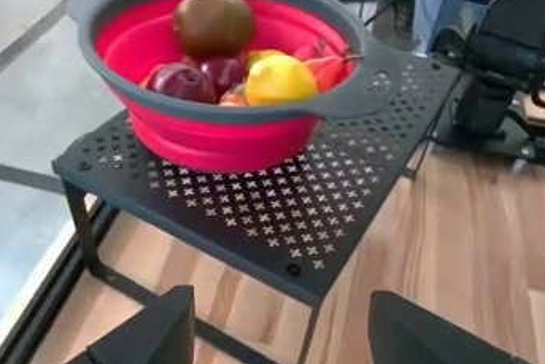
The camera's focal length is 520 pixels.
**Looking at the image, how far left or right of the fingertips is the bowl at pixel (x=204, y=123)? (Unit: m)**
0.032 m left

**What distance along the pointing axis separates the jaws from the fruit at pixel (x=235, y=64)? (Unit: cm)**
31.5 cm

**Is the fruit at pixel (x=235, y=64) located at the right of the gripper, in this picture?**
no

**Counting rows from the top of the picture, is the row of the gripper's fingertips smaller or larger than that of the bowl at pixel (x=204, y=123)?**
larger

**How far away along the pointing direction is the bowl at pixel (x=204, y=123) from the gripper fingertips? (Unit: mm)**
211 mm

